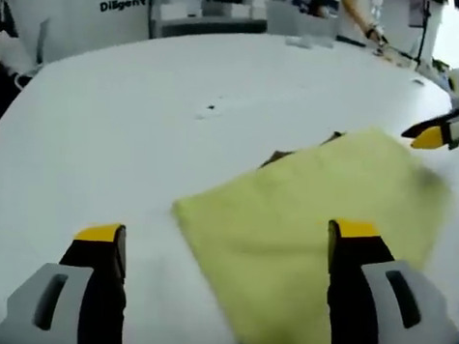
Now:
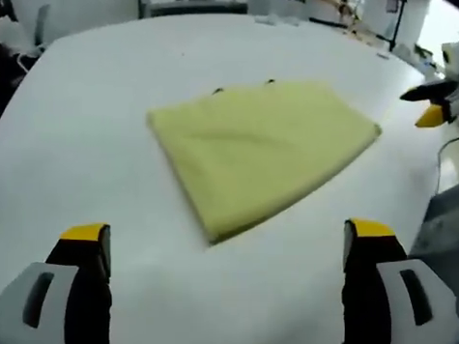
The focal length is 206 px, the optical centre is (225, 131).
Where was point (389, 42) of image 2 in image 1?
[416, 60]
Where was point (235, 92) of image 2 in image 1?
[317, 206]
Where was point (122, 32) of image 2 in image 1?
[122, 59]
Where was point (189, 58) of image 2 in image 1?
[222, 116]
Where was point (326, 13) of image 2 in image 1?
[348, 29]
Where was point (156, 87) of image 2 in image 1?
[171, 196]
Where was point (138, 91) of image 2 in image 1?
[139, 204]
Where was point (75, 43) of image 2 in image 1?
[64, 72]
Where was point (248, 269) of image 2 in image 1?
out of view
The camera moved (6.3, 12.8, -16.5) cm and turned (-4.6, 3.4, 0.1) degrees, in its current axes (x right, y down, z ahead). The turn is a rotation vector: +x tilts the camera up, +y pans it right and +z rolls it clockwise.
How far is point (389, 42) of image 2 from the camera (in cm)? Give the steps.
Same point in image 1: (416, 60)
Lens distortion: too large to triangulate
Depth by eye ≈ 136.9 cm
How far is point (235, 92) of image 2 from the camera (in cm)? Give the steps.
Same point in image 1: (317, 206)
Lens distortion: too large to triangulate
Depth by eye ≈ 35.6 cm
